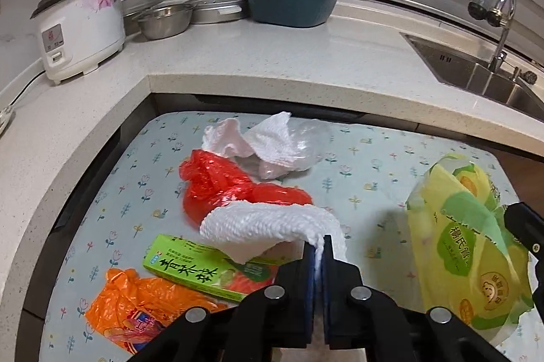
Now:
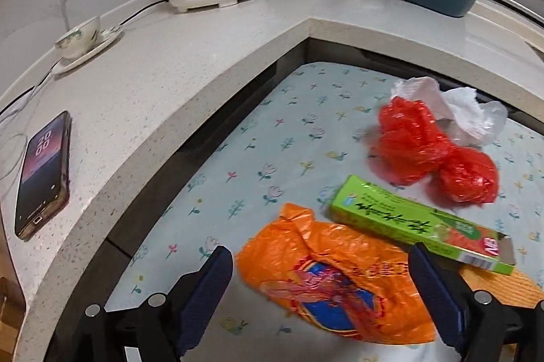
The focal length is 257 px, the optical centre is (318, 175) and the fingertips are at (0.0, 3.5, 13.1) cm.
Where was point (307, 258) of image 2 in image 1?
[135, 309]
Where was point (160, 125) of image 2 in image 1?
[31, 218]
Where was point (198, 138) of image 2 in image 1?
[63, 219]
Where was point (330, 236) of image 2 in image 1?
[149, 289]
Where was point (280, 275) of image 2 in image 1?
[117, 323]
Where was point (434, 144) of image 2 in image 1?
[223, 192]
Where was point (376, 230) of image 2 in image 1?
[176, 281]
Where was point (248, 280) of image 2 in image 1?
[98, 329]
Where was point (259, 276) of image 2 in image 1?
[103, 326]
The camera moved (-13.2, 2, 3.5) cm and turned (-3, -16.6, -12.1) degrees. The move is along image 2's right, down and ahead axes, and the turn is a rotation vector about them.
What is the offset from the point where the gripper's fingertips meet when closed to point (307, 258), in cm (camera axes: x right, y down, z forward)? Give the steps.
Same point in image 1: (135, 309)
Lens distortion: too large to triangulate
Depth ≈ 19.2 cm
Right of the camera ≈ -0.9 cm
Down from the camera ≈ 6.5 cm
Offset = (right, down, depth) - fingertips = (-0.9, 6.5, 19.2) - (0.0, 3.5, 13.1) = (-0.9, 3.0, 6.1) cm
If I closed now, would that point be between the fingertips? no
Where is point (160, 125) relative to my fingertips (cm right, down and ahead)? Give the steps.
Same point in image 1: (31, 218)
Lens distortion: noticeable, but triangulation still works here
Without the rotation = (31, 218) rotated by (3, 16.6, 12.1) degrees = (159, 156)
Disparity in y = 156 - 125 = 31 px
Pixels from centre = 156 - 175 = -19 px
Depth = (focal length × move down - pixels from centre × move ahead) / disparity = (257 × 2 - (-19) × 3.5) / 31 = (514 - (-66.5)) / 31 = 580.5 / 31 = 18.7 cm
Right of the camera ≈ -13.5 cm
Down from the camera ≈ -4.3 cm
Offset = (right, down, depth) - fingertips = (-13.5, -4.3, 18.7) - (0.0, 3.5, 13.1) = (-13.5, -7.8, 5.6) cm
If I closed now, would that point be between the fingertips? no
